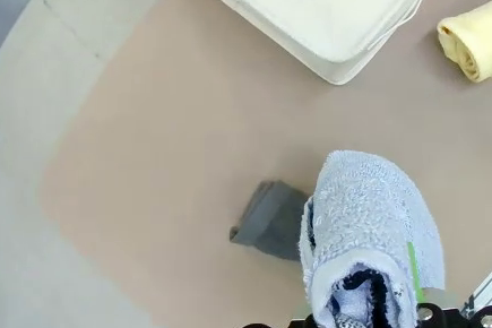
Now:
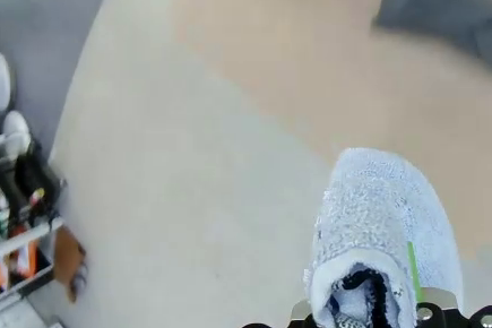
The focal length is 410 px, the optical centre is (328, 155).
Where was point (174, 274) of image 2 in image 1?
out of view
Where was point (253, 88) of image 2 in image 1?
[120, 279]
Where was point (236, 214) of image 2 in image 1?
[107, 327]
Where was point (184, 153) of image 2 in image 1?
[53, 263]
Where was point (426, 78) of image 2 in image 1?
[282, 285]
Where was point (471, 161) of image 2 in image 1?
out of view
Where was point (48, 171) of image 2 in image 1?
out of view
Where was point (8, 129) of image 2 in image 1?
out of view
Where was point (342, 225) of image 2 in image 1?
on the gripper
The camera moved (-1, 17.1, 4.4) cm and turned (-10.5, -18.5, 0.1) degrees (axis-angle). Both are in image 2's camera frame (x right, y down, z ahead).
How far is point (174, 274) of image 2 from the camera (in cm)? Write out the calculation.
Match in image 1: out of view, so can't triangulate
Estimated depth ≈ 192.8 cm
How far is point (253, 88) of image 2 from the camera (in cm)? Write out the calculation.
Match in image 1: (120, 279)
Lens distortion: too large to triangulate
Estimated depth ≈ 58.0 cm
